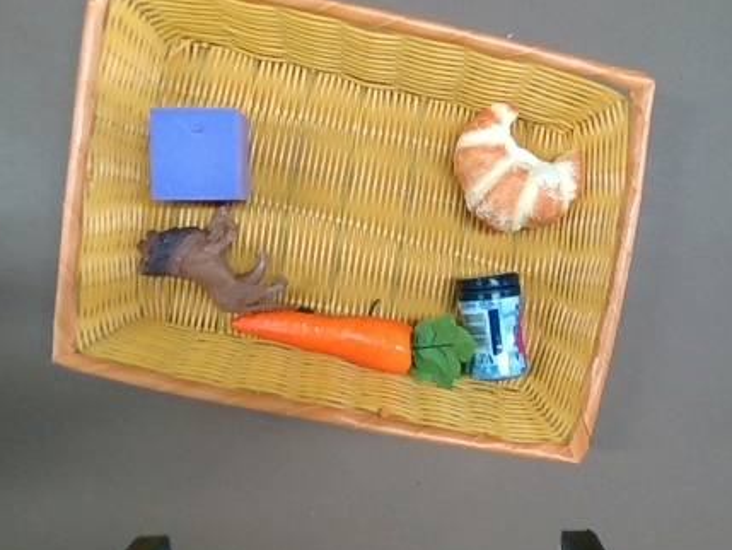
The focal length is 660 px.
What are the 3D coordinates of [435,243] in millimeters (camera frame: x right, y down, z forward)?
(57, -25, 532)

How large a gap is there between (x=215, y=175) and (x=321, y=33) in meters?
0.125

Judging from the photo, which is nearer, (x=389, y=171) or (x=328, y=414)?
(x=328, y=414)

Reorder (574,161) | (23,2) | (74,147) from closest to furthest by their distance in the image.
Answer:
(74,147), (574,161), (23,2)

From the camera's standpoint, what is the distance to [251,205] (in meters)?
0.529

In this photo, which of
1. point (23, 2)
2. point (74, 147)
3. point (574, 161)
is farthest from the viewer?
point (23, 2)

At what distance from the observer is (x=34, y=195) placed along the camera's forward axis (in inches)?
21.02

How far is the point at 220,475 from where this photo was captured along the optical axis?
541 millimetres

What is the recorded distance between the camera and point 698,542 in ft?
1.774

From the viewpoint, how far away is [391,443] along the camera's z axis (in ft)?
1.773

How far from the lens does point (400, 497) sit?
0.542 m

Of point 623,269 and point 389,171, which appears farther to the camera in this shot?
point 389,171

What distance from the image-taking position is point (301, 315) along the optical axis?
0.519 metres

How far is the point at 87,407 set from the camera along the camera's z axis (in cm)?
54.1

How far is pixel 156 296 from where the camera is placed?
532 millimetres

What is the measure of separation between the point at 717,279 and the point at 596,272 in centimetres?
12.5

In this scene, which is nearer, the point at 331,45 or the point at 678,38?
the point at 331,45

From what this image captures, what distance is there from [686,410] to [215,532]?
16.00 inches

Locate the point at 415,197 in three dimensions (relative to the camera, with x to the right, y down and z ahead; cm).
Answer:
(4.0, -6.2, 53.0)

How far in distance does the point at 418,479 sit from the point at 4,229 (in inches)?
15.14

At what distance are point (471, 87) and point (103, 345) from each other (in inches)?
13.05

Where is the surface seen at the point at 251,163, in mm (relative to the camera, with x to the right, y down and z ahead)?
(-88, -87, 526)

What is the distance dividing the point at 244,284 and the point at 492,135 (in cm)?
21.8
